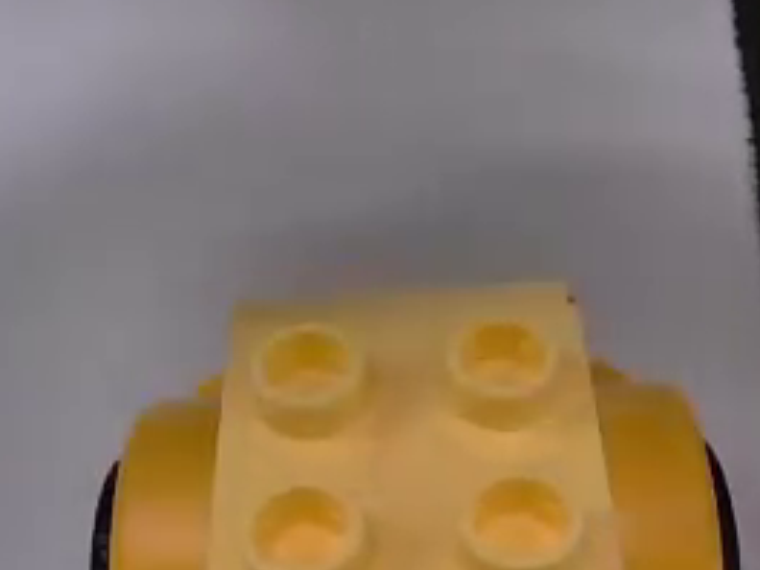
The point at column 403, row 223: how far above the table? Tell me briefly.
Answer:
Its height is 0.0 centimetres.
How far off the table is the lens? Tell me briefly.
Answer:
It's 11.8 centimetres up.
